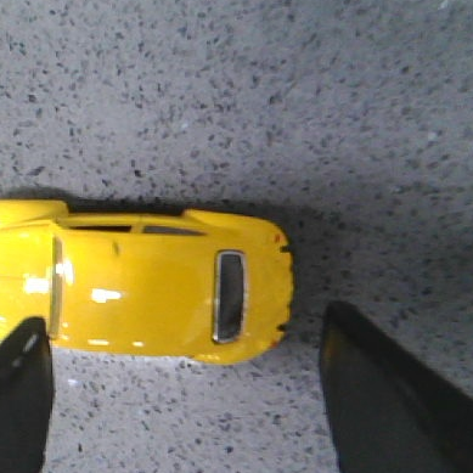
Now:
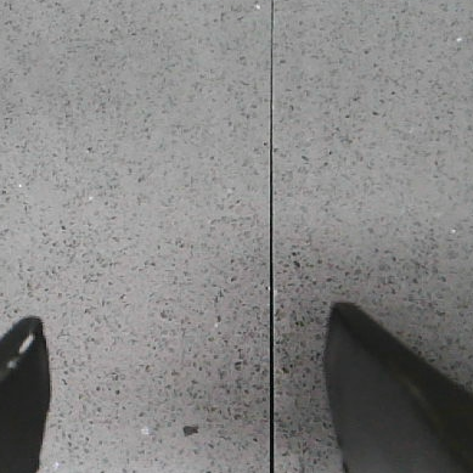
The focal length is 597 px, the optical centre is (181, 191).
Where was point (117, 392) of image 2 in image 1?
[226, 449]
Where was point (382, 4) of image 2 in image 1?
out of view
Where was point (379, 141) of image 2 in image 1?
out of view
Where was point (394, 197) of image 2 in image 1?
out of view
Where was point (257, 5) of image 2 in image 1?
out of view
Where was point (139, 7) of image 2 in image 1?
out of view
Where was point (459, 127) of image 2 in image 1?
out of view
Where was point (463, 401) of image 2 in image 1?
on the gripper
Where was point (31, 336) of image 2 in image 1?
on the gripper
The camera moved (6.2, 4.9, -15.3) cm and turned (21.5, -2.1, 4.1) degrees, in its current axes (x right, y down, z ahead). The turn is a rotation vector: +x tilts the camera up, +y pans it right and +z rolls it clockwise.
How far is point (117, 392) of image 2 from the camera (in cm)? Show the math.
Same point in image 1: (226, 449)
Lens distortion: small
Without the rotation = (226, 449) rotated by (-21.5, 2.1, -4.1) degrees = (298, 781)
Parallax in y = 781 - 392 = 389 px
Pixels from centre = 781 - 191 = 590 px
Depth = (focal length * move down - pixels from centre * move ahead) / parallax = (597 * 4.9 - 590 * (-15.3)) / 389 = (2925.3 - (-9027)) / 389 = 11952.3 / 389 = 30.7 cm
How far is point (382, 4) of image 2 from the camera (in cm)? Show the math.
Same point in image 1: out of view, so can't triangulate
Estimated depth ~ 37.6 cm
